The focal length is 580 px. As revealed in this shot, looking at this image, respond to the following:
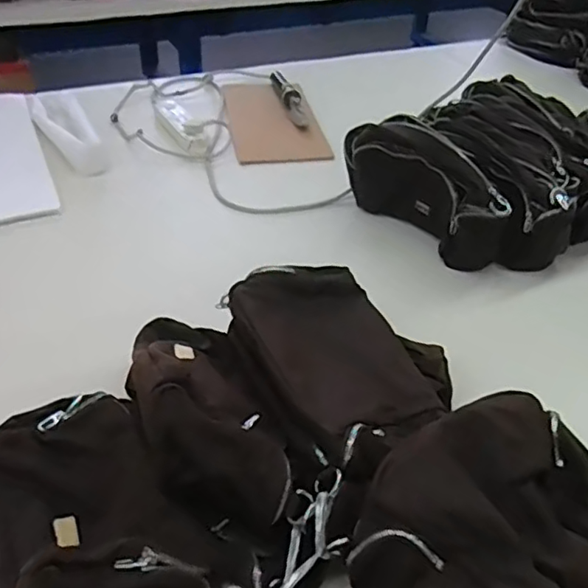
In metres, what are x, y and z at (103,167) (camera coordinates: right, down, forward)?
(-0.358, -0.237, 1.091)

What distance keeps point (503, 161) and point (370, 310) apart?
0.349m

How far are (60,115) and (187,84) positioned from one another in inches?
13.05

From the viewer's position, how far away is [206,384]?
550 mm

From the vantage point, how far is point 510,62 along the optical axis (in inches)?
70.16

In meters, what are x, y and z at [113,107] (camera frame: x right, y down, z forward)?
(-0.396, -0.409, 1.271)

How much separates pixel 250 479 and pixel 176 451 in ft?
0.214

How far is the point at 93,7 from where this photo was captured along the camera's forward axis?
95.71 inches

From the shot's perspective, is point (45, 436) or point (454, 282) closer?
point (45, 436)

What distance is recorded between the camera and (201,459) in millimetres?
459

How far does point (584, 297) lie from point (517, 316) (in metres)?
0.109

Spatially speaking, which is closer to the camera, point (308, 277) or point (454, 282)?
point (308, 277)

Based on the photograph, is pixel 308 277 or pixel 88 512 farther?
pixel 308 277

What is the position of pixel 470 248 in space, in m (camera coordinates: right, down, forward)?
(0.260, -0.067, 0.855)

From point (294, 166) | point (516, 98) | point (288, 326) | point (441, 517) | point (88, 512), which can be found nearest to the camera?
point (441, 517)

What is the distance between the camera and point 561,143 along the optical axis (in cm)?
88.2

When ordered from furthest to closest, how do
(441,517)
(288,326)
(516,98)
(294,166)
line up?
(294,166)
(516,98)
(288,326)
(441,517)

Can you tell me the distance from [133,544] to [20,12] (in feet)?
7.784

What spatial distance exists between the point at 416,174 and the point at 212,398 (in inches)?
21.15

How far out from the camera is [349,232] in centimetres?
96.2

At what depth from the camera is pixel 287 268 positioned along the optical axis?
0.703 metres

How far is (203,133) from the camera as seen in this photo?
1168mm

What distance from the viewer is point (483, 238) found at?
848 millimetres
